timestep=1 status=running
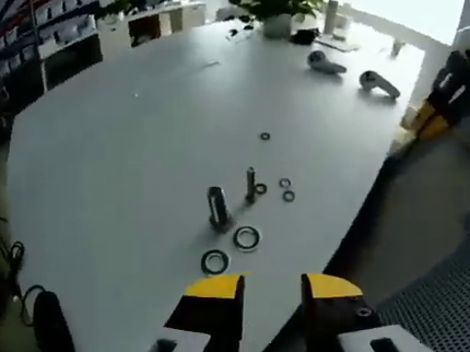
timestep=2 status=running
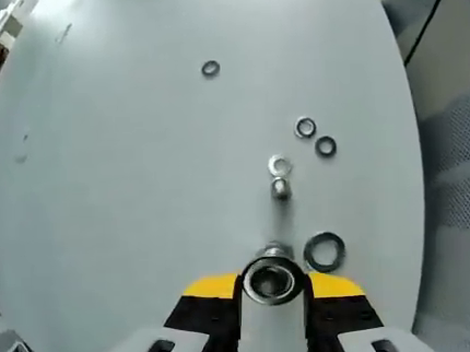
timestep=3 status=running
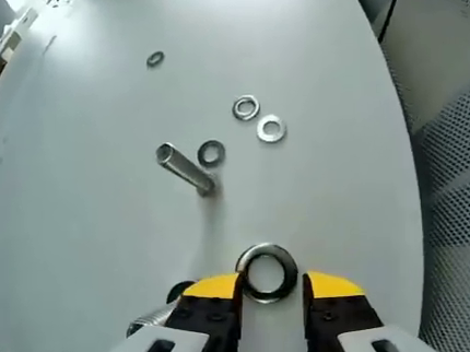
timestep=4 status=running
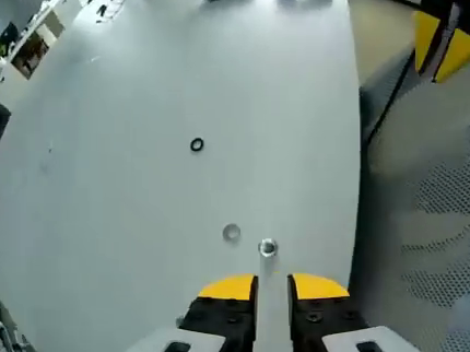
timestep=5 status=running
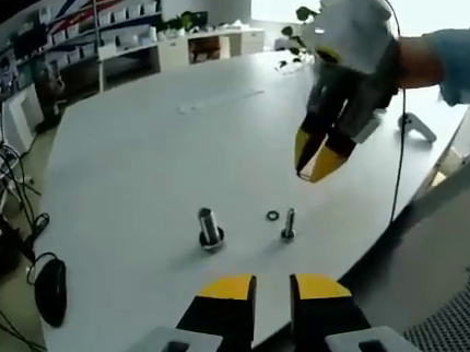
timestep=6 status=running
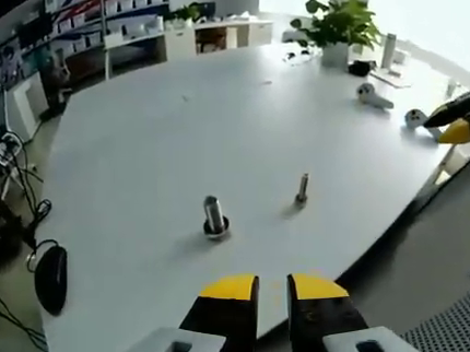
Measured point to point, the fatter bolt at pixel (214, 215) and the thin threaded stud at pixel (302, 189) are 5.5 inches apart.
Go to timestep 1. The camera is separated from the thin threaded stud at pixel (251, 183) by 11.8 inches.
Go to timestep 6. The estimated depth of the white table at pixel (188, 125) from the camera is 21.4 inches.
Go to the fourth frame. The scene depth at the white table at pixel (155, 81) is 14.6 inches.
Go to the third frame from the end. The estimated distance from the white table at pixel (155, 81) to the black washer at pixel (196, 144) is 6.5 inches.
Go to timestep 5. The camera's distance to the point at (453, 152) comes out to 50.7 inches.
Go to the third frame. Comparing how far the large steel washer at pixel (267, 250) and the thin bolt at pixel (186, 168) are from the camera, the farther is the large steel washer.
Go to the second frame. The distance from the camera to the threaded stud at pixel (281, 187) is 7.4 inches.
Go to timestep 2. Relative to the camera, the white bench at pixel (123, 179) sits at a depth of 8.9 inches.
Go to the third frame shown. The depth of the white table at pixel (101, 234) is 6.3 inches.
